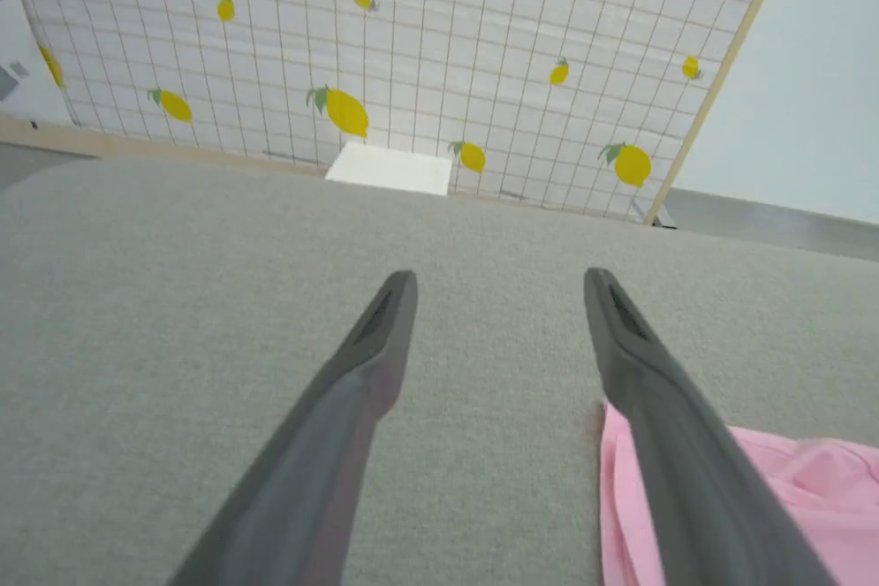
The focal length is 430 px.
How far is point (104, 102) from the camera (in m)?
0.821
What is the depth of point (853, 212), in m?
1.185
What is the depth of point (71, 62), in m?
0.770
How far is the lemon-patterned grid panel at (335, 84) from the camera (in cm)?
81.2
